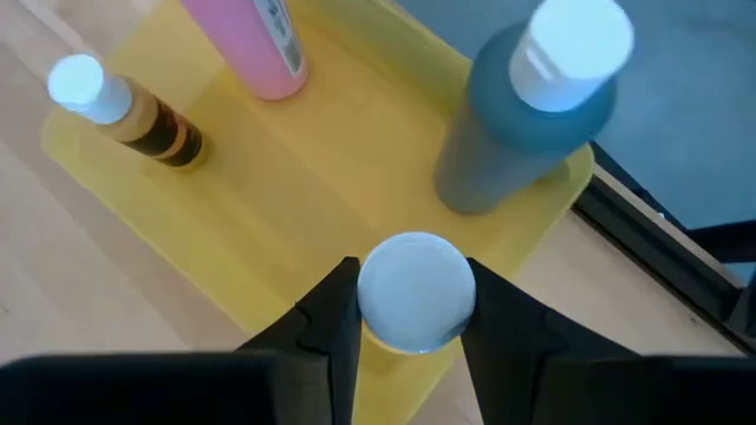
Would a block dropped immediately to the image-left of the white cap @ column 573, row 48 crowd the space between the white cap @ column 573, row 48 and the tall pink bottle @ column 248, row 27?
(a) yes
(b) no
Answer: (a) yes
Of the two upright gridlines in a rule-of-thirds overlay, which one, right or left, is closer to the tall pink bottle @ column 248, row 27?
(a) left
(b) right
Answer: (a) left
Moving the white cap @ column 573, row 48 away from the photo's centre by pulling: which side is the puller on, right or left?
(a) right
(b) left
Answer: (a) right
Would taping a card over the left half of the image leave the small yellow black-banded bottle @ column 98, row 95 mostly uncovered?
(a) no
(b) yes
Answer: (a) no
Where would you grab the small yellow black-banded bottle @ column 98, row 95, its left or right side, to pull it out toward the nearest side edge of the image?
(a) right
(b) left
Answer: (b) left
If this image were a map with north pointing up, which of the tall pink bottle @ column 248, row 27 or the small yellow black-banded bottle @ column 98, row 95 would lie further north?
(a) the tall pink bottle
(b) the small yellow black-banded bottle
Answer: (a) the tall pink bottle
